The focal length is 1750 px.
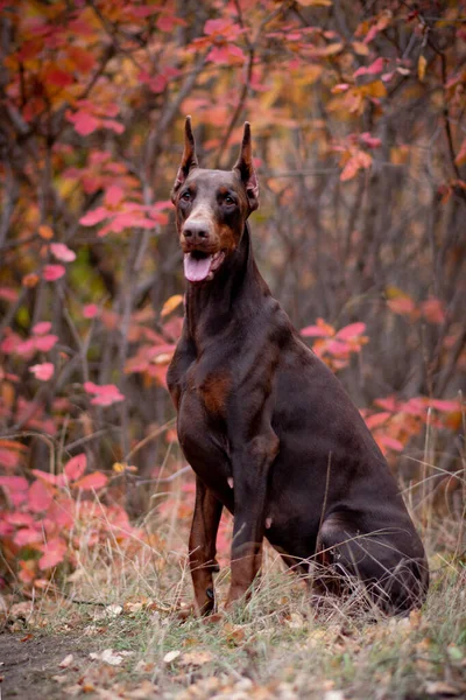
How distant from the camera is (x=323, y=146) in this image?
15.9 m

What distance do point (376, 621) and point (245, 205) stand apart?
193 centimetres

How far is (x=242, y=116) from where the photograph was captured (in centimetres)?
1480

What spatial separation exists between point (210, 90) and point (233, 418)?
959 centimetres

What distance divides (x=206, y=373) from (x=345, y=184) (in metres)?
10.7

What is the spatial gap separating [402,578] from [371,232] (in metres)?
7.62

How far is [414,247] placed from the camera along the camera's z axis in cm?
1739

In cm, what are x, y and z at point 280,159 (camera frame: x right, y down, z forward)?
(50, -204, 1873)

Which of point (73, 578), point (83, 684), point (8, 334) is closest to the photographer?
point (83, 684)

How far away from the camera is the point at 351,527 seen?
7.77 m

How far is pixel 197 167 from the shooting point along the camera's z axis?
8.16 meters

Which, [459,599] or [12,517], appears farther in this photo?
[12,517]

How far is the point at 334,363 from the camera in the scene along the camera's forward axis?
487 inches

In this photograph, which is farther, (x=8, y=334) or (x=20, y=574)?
(x=8, y=334)

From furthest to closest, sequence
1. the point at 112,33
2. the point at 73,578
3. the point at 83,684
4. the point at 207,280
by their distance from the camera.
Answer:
the point at 112,33 → the point at 73,578 → the point at 207,280 → the point at 83,684

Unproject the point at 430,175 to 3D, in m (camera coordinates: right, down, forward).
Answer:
(1.43, -1.26, 12.66)

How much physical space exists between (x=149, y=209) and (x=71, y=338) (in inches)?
218

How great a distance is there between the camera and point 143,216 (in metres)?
11.9

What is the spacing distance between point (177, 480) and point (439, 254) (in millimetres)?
3613

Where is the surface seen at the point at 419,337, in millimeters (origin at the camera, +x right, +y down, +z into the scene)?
(1669, -109, 15633)

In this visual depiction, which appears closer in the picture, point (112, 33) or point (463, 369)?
point (112, 33)

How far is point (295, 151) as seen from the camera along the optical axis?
54.3 feet

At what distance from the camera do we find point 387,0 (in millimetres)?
11547
